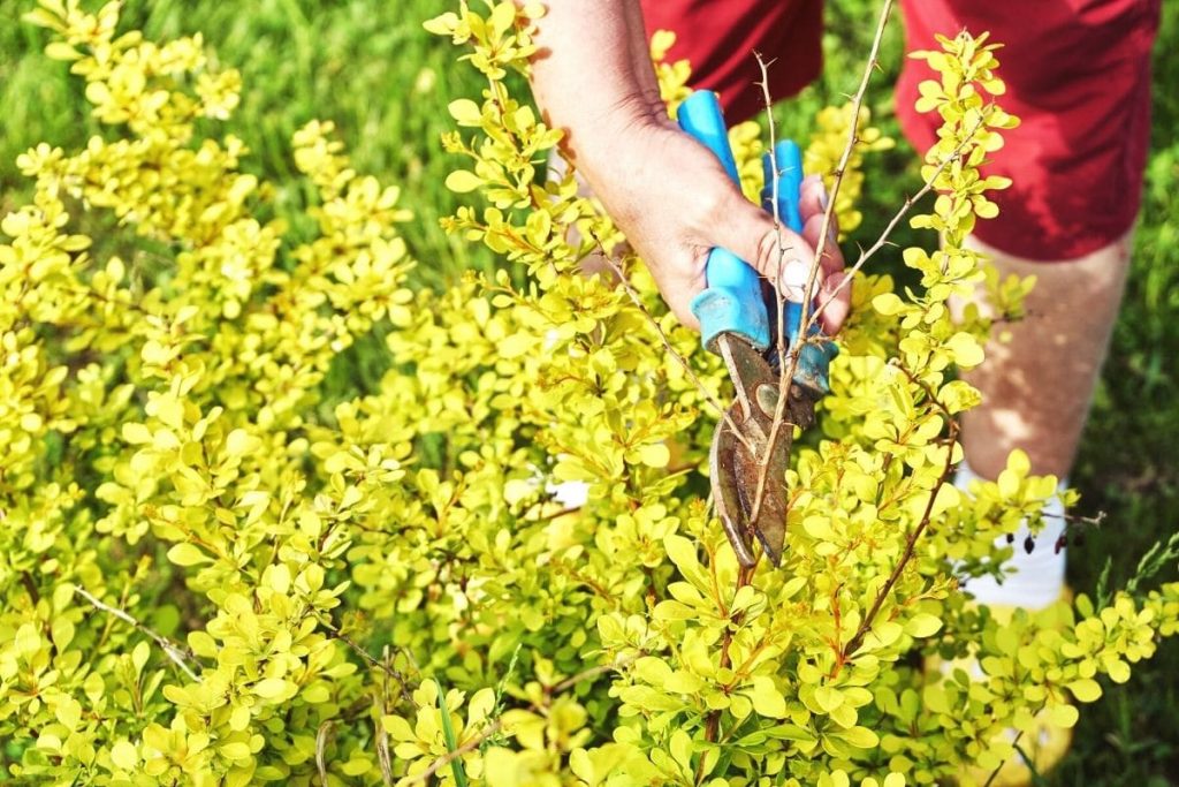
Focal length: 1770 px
Seen from the camera, which is farther off, the pruning shears near 755,355 or the white sock near 1025,564? Answer in a sentence. -> Looking at the pruning shears near 755,355 and the white sock near 1025,564, the one further back is the white sock.
How broad is the pruning shears near 755,355? Answer in a sentence. -> Measured across, the pruning shears near 755,355 comes to 5.4 cm.
What depth would a depth sensor at the camera report for the blue shear handle near 723,264? Answer in a sentence. -> The blue shear handle near 723,264 is at a depth of 76.9 cm.
What is the longest measurement of the pruning shears near 755,355? Answer in a sentence. -> From one end to the other, the pruning shears near 755,355 is roughly 20.0 cm.
Between the blue shear handle near 723,264 and the white sock near 1025,564, what's the distance? Answer in a sentence. -> The actual distance between the blue shear handle near 723,264 and the white sock near 1025,564 is close to 37.0 cm.
